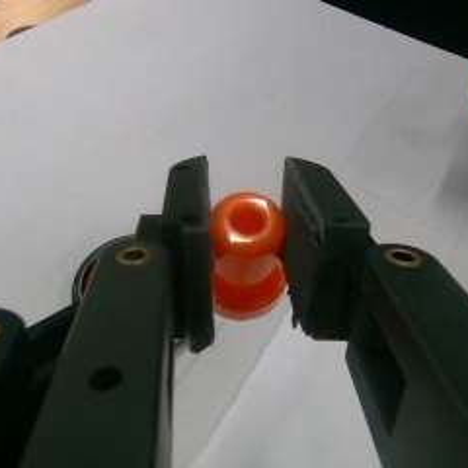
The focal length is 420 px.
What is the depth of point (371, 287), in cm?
7.5
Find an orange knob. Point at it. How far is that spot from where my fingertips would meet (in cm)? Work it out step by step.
Where the fingertips would meet: pixel (235, 215), depth ≈ 10.8 cm
Orange knob: pixel (246, 217), depth ≈ 10.5 cm
Forward = object depth - fingertip depth = 10.5 - 10.8 = -0.3 cm
Right of the fingertips ≈ 0.3 cm
Down from the fingertips ≈ 0.0 cm
Total distance = √(forward² + right² + down²) = √((-0.3)² + 0.3² + 0.0²) = 0.4 cm
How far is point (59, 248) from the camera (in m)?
0.240
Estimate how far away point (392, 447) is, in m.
0.067
